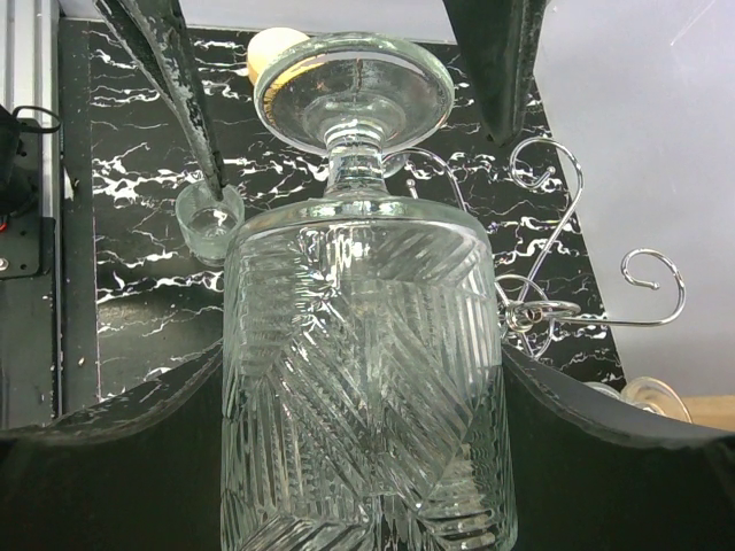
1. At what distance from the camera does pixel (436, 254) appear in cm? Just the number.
9.6
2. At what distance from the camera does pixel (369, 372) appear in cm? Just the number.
8.2
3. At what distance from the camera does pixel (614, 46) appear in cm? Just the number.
63.5
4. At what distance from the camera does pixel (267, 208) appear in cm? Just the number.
59.9
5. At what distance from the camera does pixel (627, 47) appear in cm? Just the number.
61.5
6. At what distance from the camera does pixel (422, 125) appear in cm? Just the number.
12.9
